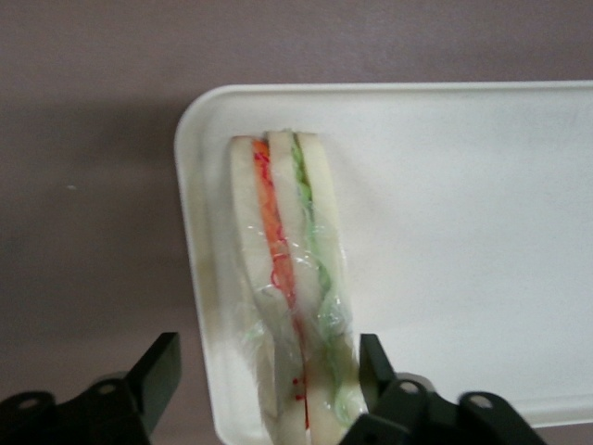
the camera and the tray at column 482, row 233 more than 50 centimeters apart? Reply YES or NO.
NO
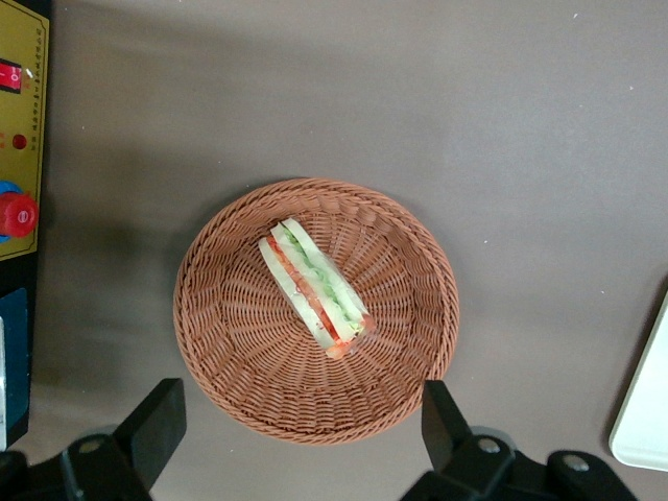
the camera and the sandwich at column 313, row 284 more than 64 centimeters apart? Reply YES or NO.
NO
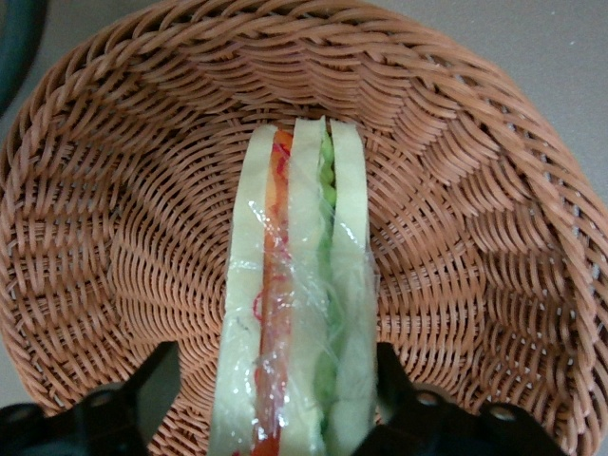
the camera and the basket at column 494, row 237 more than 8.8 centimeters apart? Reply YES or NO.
YES
